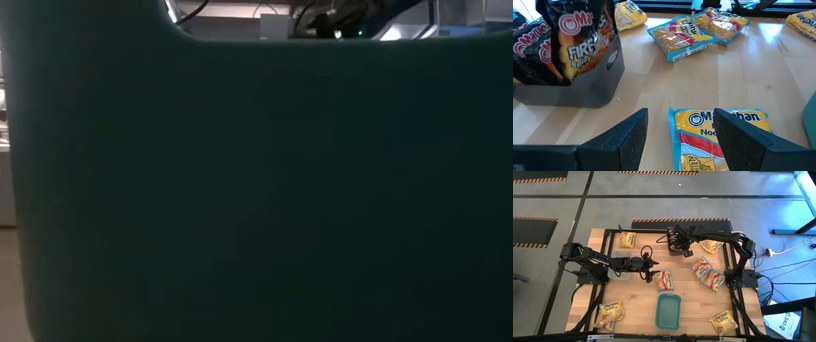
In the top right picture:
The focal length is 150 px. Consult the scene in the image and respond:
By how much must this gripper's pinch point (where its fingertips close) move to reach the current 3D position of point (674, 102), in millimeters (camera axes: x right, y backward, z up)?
(4, -160, -8)

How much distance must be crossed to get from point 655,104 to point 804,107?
0.23 metres

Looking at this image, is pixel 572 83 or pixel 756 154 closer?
pixel 756 154

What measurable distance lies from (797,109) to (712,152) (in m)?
0.18

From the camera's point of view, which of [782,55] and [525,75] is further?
[782,55]

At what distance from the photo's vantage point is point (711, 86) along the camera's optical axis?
29.1 centimetres

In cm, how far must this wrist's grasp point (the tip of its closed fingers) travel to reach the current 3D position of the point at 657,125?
13.9

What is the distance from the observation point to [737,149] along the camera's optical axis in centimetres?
7.6

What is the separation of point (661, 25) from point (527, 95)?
0.32 m

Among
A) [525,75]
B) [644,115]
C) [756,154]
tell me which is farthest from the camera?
[525,75]

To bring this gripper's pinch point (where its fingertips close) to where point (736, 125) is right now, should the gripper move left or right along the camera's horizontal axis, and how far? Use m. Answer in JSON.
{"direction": "right", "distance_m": 0.025}

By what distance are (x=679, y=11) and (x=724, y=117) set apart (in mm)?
511

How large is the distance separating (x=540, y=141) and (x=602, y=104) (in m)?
0.10

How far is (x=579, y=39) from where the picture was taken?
0.672 ft

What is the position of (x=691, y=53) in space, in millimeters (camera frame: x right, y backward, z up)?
(59, -353, 77)

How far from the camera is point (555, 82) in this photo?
0.23 m

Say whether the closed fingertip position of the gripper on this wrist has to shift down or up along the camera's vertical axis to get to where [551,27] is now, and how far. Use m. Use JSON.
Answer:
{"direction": "up", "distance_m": 0.091}

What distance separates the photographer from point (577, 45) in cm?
20.7

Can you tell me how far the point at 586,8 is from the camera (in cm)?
20.0

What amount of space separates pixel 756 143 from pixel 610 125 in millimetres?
222

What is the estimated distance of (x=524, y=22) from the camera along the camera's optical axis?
25.5cm

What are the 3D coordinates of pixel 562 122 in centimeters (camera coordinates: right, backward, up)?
(-16.9, -25.0, -5.9)

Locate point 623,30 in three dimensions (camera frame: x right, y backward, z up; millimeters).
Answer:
(-130, -462, 170)

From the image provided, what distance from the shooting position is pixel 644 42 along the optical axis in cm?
41.0

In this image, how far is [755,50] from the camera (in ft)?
1.19

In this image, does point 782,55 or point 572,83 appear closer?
point 572,83

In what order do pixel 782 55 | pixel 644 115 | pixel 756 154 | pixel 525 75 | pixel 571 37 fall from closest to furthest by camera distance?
pixel 756 154 < pixel 644 115 < pixel 571 37 < pixel 525 75 < pixel 782 55
